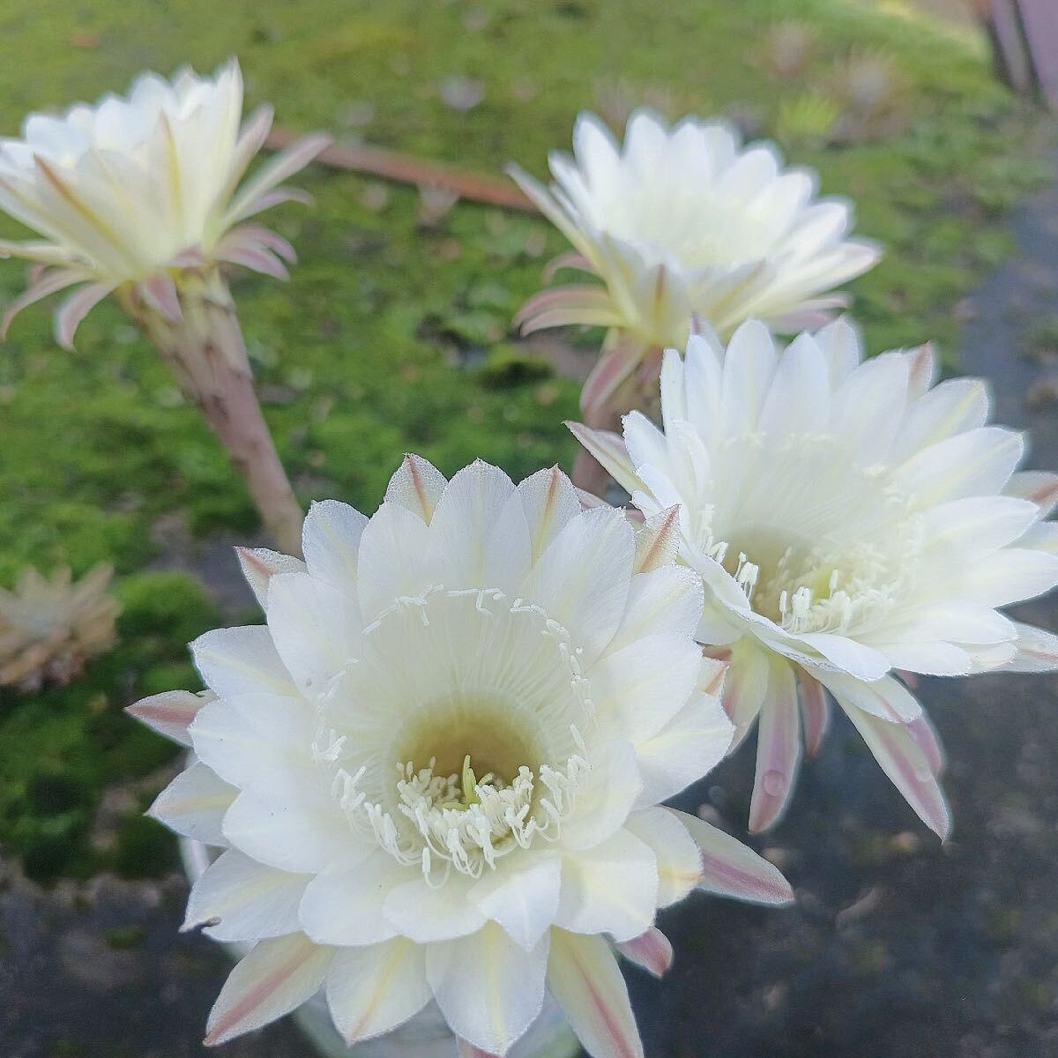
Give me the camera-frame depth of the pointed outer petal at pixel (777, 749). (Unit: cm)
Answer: 29.2 centimeters.
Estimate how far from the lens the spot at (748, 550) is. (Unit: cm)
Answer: 33.4 centimeters.
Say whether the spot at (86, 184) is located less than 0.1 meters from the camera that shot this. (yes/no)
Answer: No.
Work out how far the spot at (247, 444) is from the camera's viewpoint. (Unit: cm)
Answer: 37.7 centimeters.
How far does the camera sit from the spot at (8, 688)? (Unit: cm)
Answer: 42.6 centimeters.
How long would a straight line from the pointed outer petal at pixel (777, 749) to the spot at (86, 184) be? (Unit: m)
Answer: 0.230 meters.
